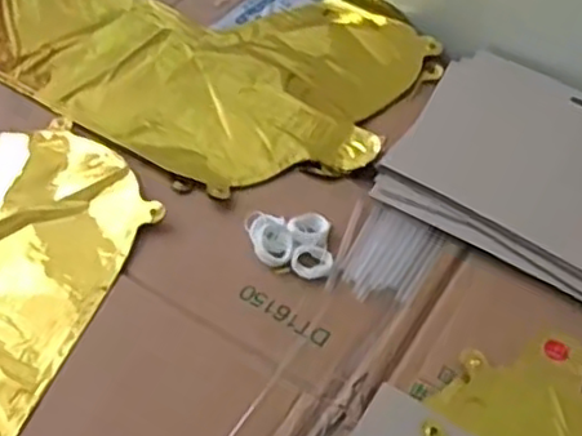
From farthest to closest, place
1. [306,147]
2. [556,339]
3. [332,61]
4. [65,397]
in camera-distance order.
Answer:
[332,61]
[306,147]
[556,339]
[65,397]

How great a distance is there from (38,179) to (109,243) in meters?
0.077

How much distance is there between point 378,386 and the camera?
47.1 centimetres

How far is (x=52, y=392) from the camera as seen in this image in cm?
44.8

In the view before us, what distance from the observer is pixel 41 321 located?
0.474 meters

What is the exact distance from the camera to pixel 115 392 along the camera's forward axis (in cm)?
44.9

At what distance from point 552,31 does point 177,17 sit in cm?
32.1

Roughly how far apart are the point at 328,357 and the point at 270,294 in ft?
0.188

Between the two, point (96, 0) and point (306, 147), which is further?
point (96, 0)

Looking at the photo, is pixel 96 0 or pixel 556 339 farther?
pixel 96 0

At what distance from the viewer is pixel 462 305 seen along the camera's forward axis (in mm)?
515

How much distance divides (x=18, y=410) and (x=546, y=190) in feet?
1.412

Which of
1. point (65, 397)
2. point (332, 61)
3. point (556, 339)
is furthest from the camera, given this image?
point (332, 61)

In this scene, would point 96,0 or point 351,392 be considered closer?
point 351,392

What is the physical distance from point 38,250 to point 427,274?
254 millimetres

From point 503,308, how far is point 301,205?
0.152 m

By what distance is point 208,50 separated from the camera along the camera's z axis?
0.649 m

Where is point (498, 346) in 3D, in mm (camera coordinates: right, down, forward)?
(131, 82, 499)

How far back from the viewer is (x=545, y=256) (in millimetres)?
552

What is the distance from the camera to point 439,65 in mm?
666

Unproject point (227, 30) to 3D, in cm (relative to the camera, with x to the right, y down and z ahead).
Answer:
(-5.4, -15.5, 68.0)

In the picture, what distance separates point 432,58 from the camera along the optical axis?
0.666 metres

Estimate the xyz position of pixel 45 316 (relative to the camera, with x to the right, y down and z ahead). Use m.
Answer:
(-0.150, 0.061, 0.477)
